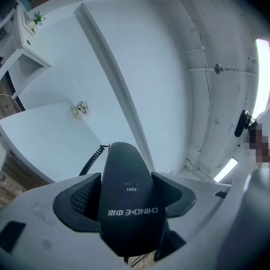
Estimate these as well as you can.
From the camera, how far is the surface at 113,136 in millimeters? 1292 mm.
What distance is the surface at 148,101 from the camera at in millimeters? 1184 mm.
The surface at 98,105 and the surface at 113,136: distance in millimeters? 542 mm.
For the log: distance between the surface at 99,111 and the surface at 171,93 in millimeters? 1292 mm.
